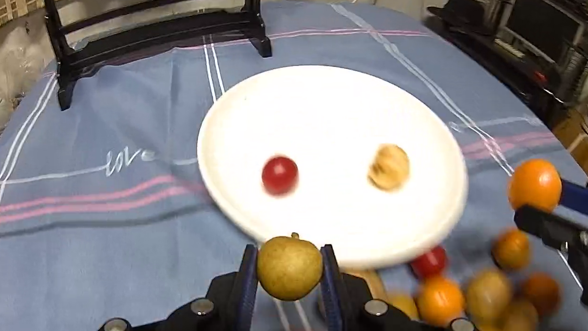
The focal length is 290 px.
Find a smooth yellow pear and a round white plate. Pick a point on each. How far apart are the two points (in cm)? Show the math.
Smooth yellow pear: pixel (290, 267), depth ≈ 10.2 cm
Round white plate: pixel (335, 106), depth ≈ 33.2 cm
Gap in the image plane ≈ 13.0 cm
Depth gap = 33.2 − 10.2 = 23.0 cm
Straight-line distance = √(gap in the image plane² + depth gap²) = √(13.0² + 23.0²) = 26.4 cm
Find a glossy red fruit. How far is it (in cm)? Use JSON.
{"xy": [280, 175], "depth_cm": 23.1}
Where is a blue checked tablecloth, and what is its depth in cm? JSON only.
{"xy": [99, 257], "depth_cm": 19.6}
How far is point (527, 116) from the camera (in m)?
0.373
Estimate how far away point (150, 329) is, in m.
0.069
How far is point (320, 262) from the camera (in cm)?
10.8
